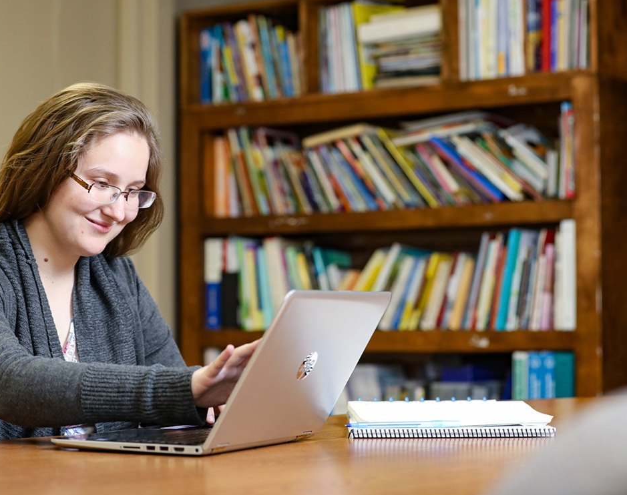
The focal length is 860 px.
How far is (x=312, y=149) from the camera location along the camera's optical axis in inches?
117

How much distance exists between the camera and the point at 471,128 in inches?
107

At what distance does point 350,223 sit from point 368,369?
19.5 inches

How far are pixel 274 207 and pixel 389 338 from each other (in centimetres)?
62

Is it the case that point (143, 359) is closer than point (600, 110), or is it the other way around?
point (143, 359)

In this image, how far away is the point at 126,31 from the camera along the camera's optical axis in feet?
9.57

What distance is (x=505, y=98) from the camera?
2.63 metres

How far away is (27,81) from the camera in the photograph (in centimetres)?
252

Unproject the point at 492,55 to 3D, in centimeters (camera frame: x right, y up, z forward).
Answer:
(55, 59, 265)

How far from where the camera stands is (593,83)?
8.27 ft

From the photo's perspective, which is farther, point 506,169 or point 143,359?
point 506,169

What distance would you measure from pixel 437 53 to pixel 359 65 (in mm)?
266

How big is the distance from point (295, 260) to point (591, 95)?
1089mm

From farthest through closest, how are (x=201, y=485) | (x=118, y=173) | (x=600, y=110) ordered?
(x=600, y=110) → (x=118, y=173) → (x=201, y=485)

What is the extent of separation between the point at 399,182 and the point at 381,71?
373mm

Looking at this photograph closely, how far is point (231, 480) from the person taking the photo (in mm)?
813

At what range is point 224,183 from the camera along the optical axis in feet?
10.1

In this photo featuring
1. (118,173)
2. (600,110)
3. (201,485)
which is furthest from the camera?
(600,110)

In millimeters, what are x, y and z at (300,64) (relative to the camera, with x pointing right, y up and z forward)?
(-46, 626, 2936)

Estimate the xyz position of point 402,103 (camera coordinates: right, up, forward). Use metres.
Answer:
(0.28, 0.46, 2.75)

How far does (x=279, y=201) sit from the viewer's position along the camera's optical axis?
2.98 m

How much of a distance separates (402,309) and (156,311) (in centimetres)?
130

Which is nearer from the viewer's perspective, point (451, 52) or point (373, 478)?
point (373, 478)
